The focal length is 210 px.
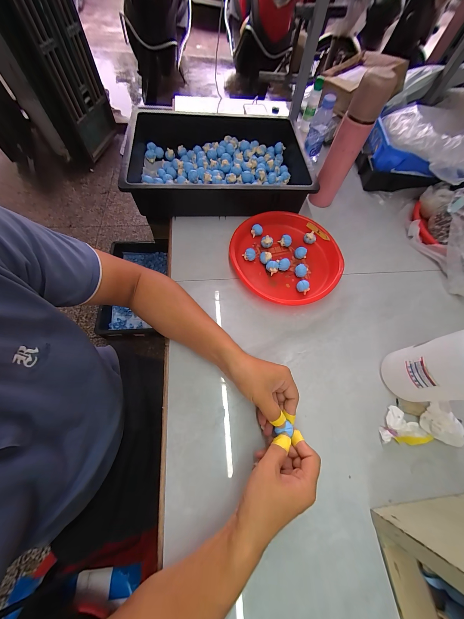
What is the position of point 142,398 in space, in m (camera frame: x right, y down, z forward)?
(-0.209, 0.207, 0.492)

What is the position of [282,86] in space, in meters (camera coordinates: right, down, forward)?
(0.431, -1.908, 1.805)

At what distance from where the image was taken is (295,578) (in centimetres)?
28.8

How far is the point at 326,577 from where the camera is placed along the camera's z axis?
0.951ft

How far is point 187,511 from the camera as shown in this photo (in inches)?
12.00

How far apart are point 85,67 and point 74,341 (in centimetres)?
197.6

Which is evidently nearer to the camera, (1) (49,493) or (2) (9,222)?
(2) (9,222)

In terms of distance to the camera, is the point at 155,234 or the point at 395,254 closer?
the point at 395,254

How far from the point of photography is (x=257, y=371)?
1.065 feet

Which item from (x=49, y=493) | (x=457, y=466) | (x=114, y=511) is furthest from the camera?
(x=114, y=511)

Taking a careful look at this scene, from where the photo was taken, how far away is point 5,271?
0.700 ft

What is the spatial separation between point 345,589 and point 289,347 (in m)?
0.334

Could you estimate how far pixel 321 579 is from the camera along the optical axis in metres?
0.289

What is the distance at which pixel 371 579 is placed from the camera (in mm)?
289

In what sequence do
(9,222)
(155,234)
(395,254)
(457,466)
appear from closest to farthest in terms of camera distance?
1. (9,222)
2. (457,466)
3. (395,254)
4. (155,234)

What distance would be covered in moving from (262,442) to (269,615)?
19.4 centimetres

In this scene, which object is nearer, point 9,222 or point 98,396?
point 9,222

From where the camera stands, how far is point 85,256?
0.994 ft

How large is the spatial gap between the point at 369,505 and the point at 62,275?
556 millimetres

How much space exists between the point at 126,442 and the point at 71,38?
6.989 ft

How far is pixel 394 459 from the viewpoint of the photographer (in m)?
0.351

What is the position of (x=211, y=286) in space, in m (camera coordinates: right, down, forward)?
(-0.046, -0.050, 0.466)

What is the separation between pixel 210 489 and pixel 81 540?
1.050 feet
